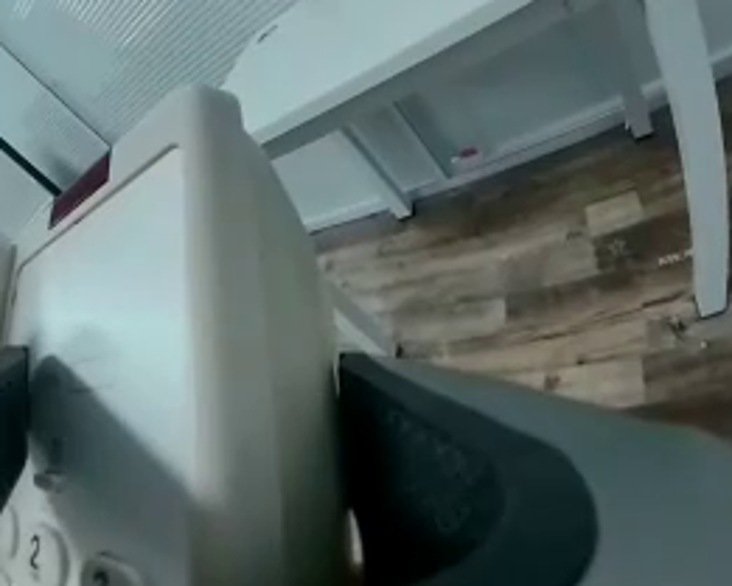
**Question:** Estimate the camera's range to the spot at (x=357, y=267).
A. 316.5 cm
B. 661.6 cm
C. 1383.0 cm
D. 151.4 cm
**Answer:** D

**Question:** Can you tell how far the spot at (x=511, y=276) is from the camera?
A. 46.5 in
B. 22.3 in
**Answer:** A

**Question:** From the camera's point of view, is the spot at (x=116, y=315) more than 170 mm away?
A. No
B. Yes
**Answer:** A

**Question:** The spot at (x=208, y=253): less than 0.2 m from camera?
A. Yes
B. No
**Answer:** A

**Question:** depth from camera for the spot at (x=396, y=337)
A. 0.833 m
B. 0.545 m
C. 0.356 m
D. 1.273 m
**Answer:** D

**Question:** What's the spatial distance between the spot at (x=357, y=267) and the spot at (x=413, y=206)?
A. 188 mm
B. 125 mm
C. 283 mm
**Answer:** C

